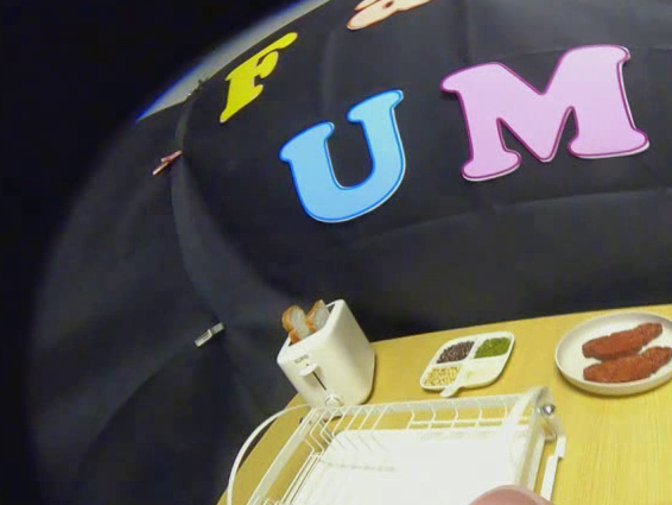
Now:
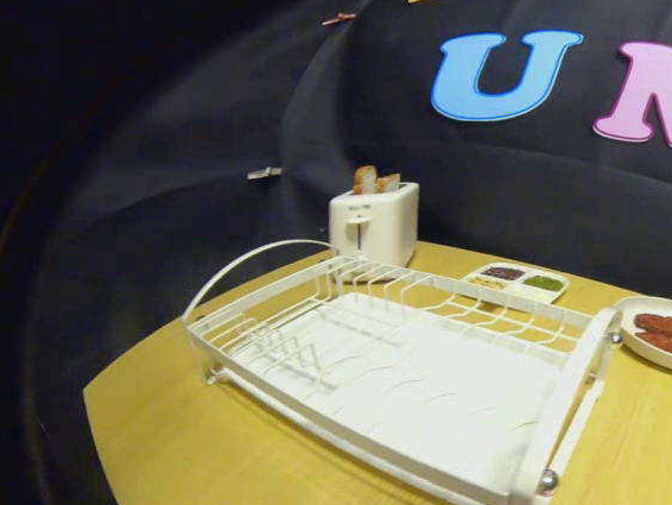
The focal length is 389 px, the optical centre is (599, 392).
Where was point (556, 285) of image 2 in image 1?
[504, 345]
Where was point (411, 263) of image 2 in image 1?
[376, 377]
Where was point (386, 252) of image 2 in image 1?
[348, 382]
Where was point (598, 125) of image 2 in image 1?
[467, 171]
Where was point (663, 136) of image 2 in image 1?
[530, 155]
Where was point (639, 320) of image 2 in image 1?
[586, 350]
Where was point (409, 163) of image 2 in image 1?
[327, 275]
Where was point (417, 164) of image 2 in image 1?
[335, 273]
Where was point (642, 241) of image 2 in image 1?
[564, 261]
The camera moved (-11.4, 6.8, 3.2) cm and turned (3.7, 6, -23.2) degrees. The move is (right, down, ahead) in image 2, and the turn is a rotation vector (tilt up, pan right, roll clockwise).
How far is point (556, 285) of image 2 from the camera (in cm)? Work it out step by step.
Same point in image 1: (504, 345)
Lens distortion: too large to triangulate
Estimated depth ≈ 60.6 cm
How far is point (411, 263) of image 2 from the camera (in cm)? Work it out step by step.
Same point in image 1: (376, 377)
Lens distortion: too large to triangulate
Estimated depth ≈ 60.6 cm
